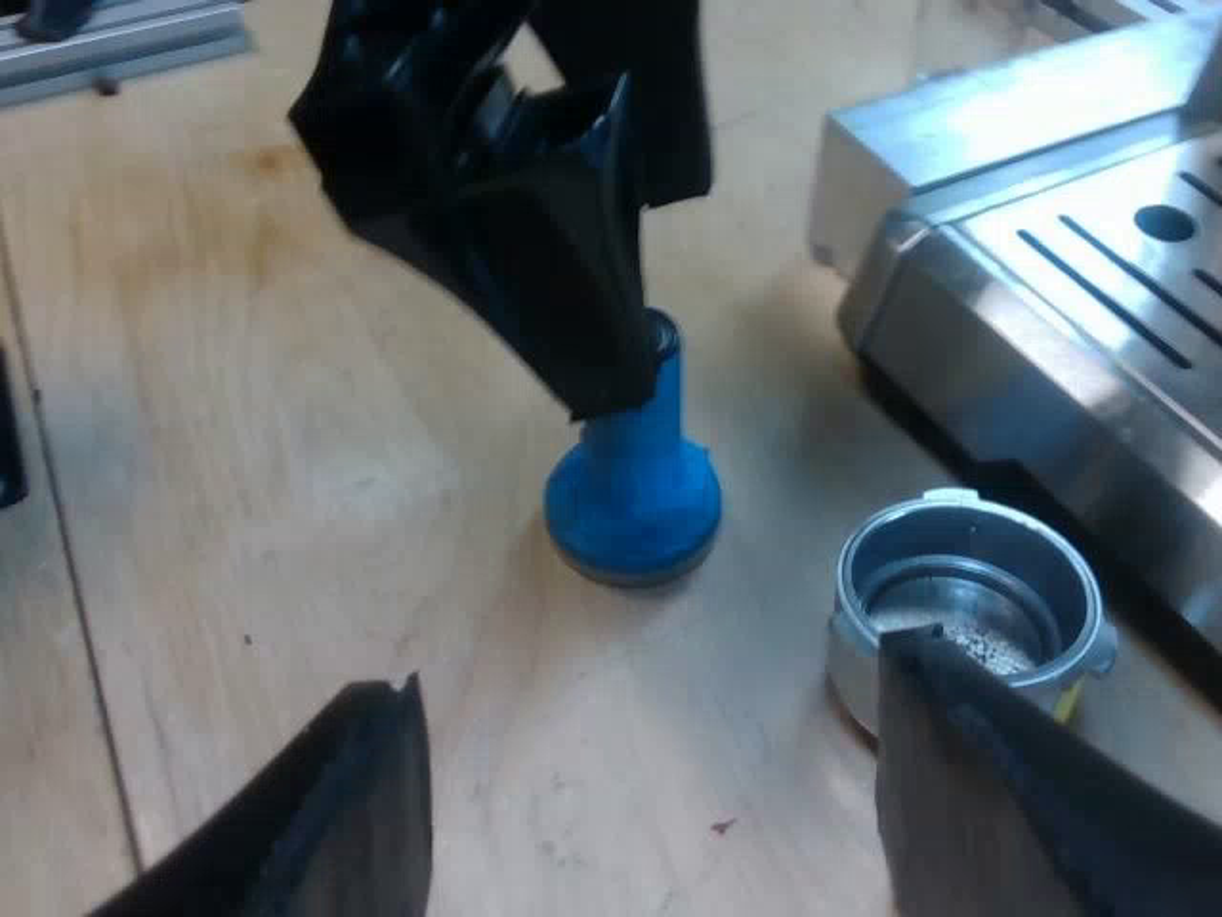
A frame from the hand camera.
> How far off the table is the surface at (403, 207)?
It's 141 millimeters up.
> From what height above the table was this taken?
The camera is at 257 millimeters.
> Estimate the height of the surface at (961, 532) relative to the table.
Its height is 31 millimeters.
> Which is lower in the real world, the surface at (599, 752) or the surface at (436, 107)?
The surface at (599, 752) is lower.
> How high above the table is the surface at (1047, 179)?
Its height is 56 millimeters.
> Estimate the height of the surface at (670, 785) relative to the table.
It's 0 millimeters up.
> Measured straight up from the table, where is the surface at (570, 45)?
It's 120 millimeters up.
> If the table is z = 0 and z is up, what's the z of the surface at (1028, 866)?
Its height is 179 millimeters.
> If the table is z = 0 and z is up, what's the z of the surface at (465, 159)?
Its height is 150 millimeters.
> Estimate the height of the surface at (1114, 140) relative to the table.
Its height is 53 millimeters.
